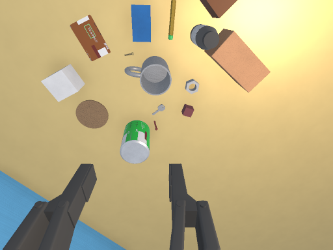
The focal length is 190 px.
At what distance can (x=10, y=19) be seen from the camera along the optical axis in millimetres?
419

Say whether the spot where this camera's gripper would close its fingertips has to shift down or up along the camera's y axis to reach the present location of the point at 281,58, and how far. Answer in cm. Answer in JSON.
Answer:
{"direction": "up", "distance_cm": 21.2}

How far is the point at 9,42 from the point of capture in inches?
17.32

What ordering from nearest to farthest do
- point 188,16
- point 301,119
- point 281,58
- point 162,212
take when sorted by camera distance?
point 188,16
point 281,58
point 301,119
point 162,212

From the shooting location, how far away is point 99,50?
461mm

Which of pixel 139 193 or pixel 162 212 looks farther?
pixel 162 212

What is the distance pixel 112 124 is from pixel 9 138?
302 millimetres

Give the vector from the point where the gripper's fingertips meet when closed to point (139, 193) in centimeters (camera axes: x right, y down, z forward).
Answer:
(-6.9, 20.9, 54.5)

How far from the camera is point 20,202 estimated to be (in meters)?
0.62

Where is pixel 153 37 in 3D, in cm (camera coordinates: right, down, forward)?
(-3.0, -20.6, 45.6)

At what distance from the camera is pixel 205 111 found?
56.2 centimetres

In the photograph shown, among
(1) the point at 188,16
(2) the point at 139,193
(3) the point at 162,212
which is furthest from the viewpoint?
(3) the point at 162,212

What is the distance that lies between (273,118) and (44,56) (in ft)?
2.12

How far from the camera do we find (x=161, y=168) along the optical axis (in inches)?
26.04

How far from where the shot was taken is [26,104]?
1.692 ft

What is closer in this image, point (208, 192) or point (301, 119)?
point (301, 119)

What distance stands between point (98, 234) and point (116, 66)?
0.70 meters

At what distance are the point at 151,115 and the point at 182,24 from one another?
246mm

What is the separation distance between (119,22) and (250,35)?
0.31 metres

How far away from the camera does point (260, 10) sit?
443 millimetres

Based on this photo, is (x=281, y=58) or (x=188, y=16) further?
(x=281, y=58)

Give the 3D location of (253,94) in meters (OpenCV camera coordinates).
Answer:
(0.244, -0.087, 0.546)

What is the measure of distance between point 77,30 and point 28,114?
0.898 feet

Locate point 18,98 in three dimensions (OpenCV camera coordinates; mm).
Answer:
(-386, -70, 506)

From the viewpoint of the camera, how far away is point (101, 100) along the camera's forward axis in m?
0.53

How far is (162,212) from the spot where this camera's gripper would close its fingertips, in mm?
681

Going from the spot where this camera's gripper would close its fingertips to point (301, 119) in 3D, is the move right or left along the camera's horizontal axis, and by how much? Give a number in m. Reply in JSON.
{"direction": "right", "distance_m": 0.447}
